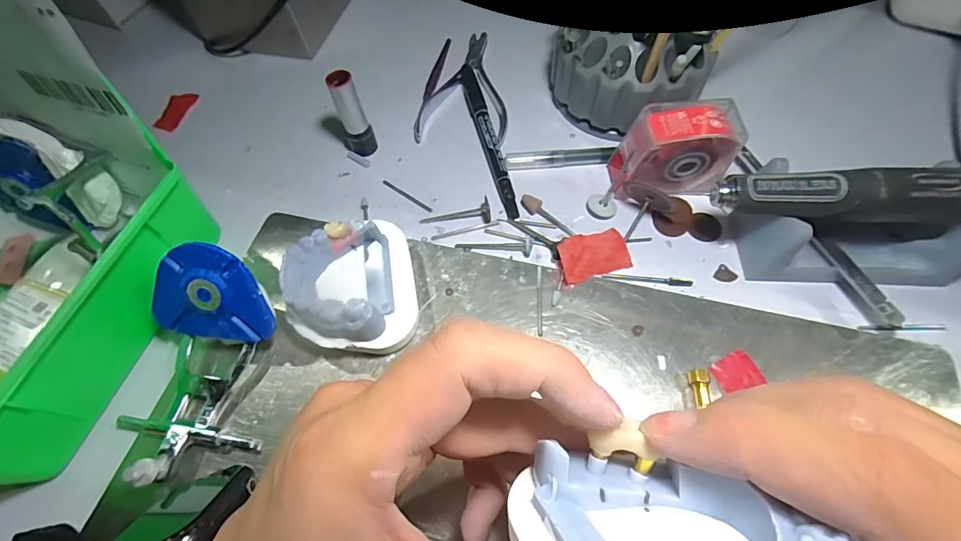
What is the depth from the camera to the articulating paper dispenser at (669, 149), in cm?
26.5
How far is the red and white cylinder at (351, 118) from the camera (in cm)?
28.8
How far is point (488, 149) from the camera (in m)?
0.301
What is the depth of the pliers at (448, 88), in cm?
33.3
